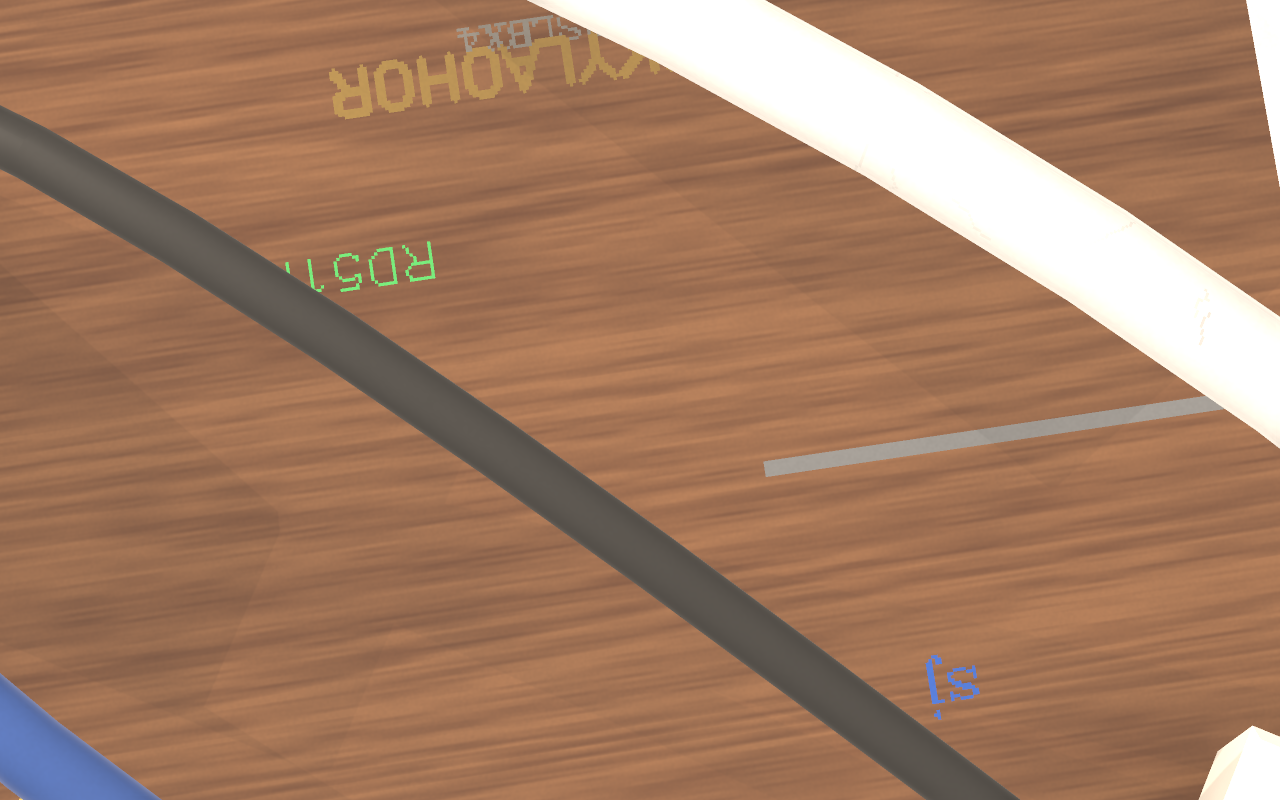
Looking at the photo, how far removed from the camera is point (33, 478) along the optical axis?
0.85 meters

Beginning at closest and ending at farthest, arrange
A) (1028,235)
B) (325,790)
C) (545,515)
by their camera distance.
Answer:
(1028,235), (545,515), (325,790)

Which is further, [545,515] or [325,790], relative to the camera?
[325,790]

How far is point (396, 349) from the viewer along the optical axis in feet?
2.02

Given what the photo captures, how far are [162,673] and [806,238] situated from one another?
14.8 cm

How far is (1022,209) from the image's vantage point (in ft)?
1.81

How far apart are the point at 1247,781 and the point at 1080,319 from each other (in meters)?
0.11

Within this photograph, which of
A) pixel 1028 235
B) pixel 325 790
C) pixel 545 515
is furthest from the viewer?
pixel 325 790

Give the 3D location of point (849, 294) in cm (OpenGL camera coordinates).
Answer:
(4.0, 2.0, -86.2)

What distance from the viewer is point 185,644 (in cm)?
84.9

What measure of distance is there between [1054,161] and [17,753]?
32.8cm

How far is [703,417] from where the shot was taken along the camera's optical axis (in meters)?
0.86

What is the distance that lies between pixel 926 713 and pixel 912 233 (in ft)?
0.30

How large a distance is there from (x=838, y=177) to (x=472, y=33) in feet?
0.25

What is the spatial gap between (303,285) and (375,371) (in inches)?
0.62

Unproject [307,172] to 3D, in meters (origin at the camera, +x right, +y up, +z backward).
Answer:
(-0.064, 0.044, -0.865)

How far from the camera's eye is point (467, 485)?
0.85 metres

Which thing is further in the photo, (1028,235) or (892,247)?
(892,247)

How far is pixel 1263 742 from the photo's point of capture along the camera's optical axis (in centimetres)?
79.7

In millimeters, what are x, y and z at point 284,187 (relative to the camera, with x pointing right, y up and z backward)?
(-68, 41, -865)

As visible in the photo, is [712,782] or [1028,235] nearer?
[1028,235]

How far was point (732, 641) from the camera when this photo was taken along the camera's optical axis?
24.44 inches

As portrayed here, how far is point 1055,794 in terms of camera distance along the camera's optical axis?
2.774 feet
